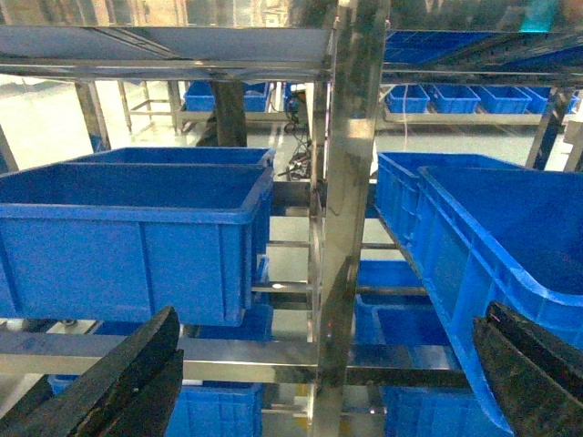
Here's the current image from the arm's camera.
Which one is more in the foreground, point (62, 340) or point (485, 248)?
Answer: point (485, 248)
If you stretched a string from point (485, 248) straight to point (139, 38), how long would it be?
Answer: 42.0cm
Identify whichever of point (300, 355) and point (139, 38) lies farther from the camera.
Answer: point (300, 355)
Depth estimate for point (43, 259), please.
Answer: 48.6cm
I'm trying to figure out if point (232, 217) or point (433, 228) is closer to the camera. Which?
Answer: point (232, 217)
